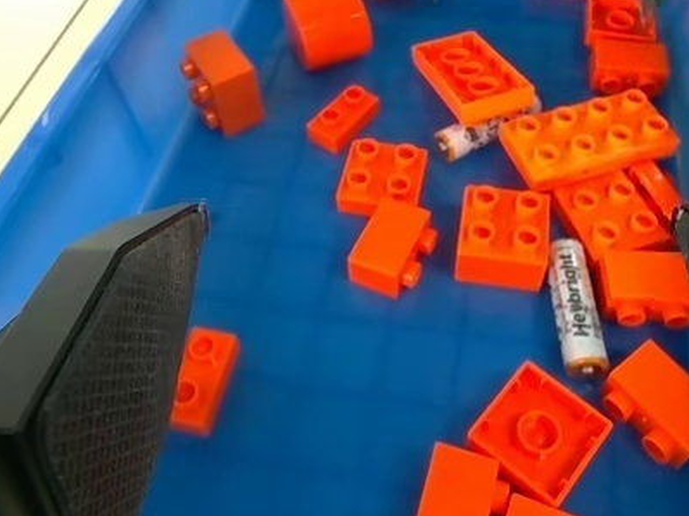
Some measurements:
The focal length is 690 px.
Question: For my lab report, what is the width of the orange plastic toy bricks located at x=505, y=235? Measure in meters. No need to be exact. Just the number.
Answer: 0.03

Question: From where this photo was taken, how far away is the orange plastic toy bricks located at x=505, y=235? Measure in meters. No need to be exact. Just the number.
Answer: 0.23

